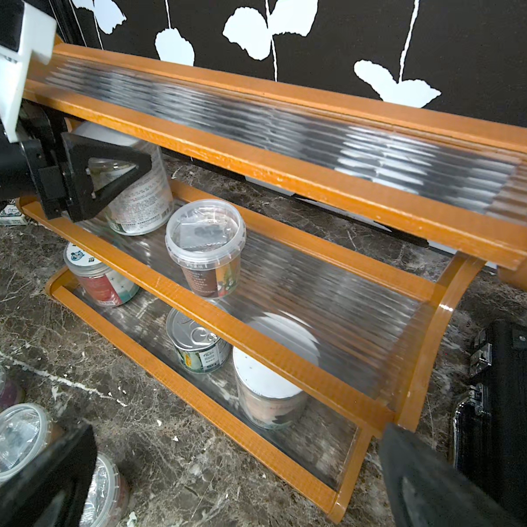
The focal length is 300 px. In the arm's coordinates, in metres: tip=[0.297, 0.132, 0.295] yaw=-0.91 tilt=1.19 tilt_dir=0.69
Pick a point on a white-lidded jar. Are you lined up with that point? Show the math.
White-lidded jar: at (150, 197)
Spot straight below the gripper: (253, 518)
Error right in the picture ≈ -0.097 m
Error up in the picture ≈ 0.240 m
Picture right, in the arm's axes = (cos(yaw), sin(yaw)) = (cos(-0.91), sin(-0.91)) = (0.614, -0.790)
Picture up, in the arm's axes = (-sin(yaw), cos(yaw)) = (0.790, 0.614)
Move = error right · picture right + error up · picture up = -0.097 · (0.614, -0.790) + 0.240 · (0.790, 0.614) = (0.130, 0.224) m
Goal = tip + move = (0.297, 0.132) + (0.130, 0.224) = (0.427, 0.356) m
Length of the move = √(0.130² + 0.224²) = 0.259 m
Lined up (within 0.02 m)? 0.259 ≥ 0.02, so no
